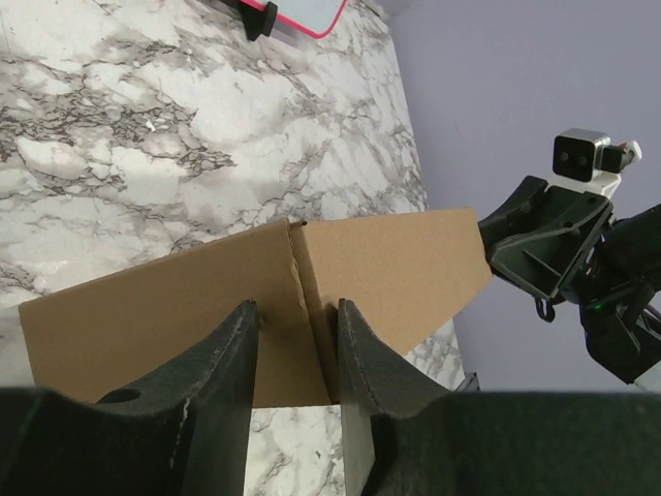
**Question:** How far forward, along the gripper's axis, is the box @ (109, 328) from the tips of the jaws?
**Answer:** approximately 14 mm

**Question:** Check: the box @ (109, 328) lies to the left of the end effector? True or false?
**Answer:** true

